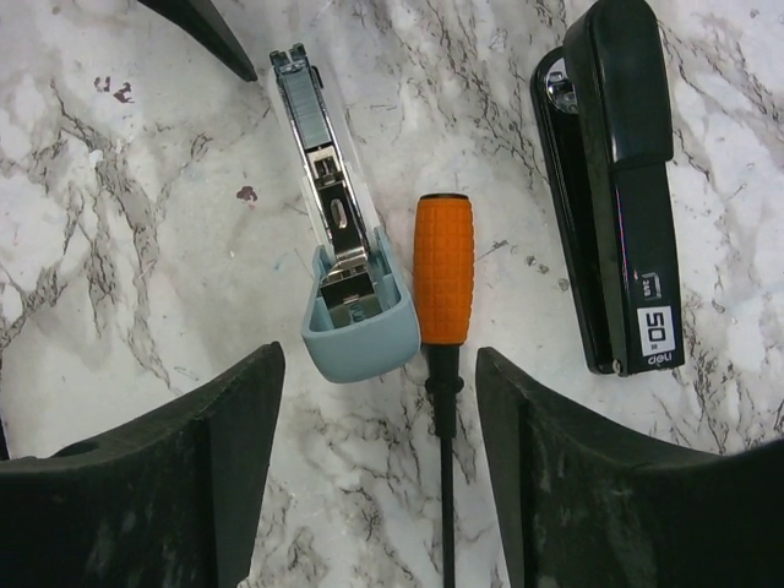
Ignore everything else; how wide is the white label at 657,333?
1.3 cm
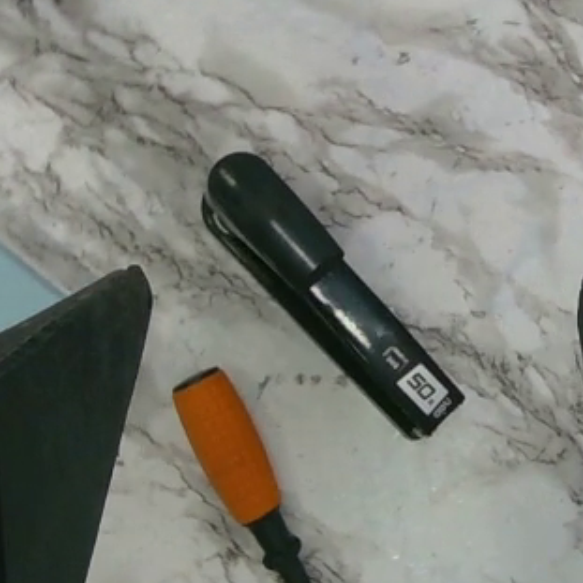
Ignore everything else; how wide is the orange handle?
2.5 cm
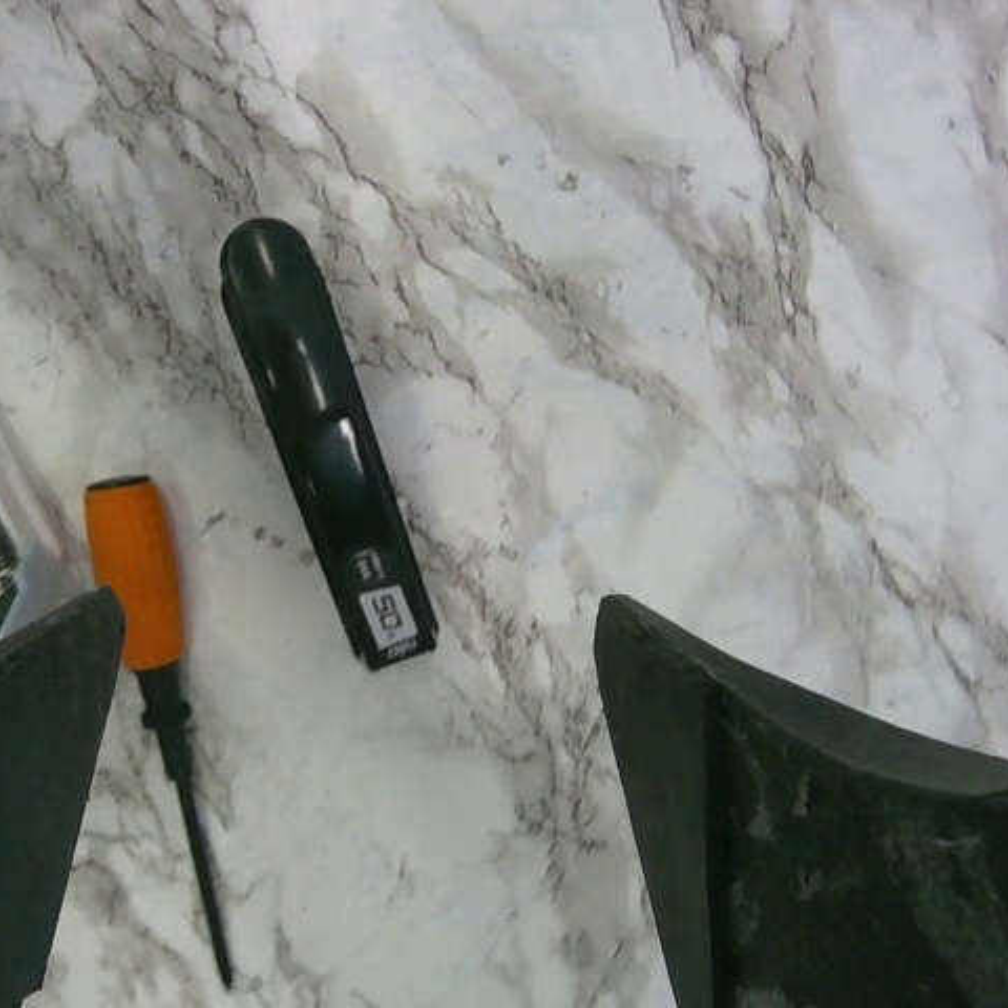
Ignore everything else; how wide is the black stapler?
2.9 cm
